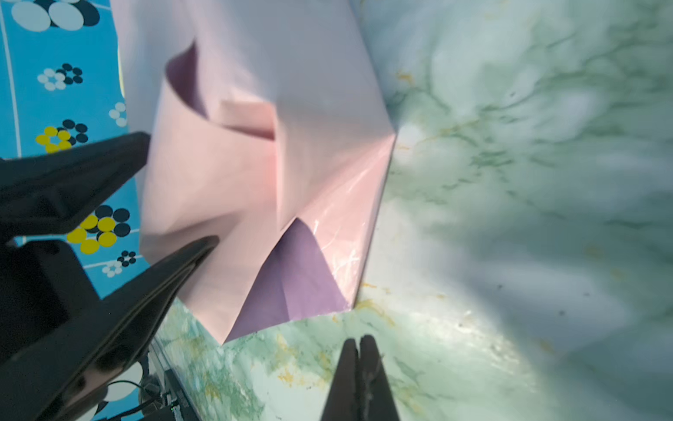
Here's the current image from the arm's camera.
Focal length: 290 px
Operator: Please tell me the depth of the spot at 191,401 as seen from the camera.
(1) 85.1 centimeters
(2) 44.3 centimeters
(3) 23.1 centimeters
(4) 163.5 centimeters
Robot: (2)
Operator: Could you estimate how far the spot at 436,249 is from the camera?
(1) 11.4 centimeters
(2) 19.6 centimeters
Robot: (1)
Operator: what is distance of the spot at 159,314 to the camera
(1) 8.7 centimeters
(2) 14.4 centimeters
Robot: (2)
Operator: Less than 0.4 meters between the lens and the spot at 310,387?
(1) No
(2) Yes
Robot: (2)
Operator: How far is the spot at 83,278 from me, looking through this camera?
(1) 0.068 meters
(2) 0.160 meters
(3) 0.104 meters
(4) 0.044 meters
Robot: (2)
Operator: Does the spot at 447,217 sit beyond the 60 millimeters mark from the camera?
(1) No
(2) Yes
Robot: (2)
